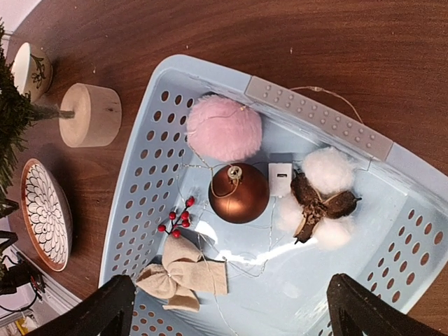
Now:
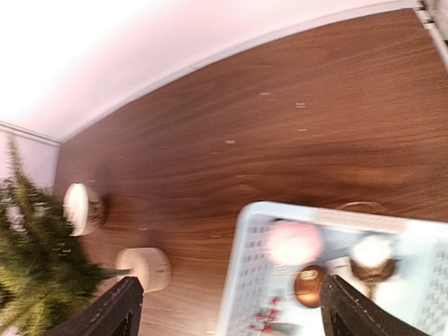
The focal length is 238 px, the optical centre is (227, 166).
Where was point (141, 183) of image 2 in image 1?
[96, 21]
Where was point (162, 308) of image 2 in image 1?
[111, 171]
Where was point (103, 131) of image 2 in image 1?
out of view
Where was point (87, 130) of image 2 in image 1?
[41, 2]
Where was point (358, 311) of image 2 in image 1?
on the gripper
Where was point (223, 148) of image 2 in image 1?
out of view
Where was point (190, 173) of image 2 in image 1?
out of view
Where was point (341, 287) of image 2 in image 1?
on the gripper
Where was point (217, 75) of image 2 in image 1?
out of view
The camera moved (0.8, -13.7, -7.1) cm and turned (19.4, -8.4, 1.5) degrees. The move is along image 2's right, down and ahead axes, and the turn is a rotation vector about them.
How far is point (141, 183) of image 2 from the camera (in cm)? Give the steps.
Same point in image 1: (96, 21)
Lens distortion: too large to triangulate
Depth: about 42.6 cm
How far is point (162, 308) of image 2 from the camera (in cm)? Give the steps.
Same point in image 1: (111, 171)
Lens distortion: too large to triangulate
Depth: about 34.2 cm
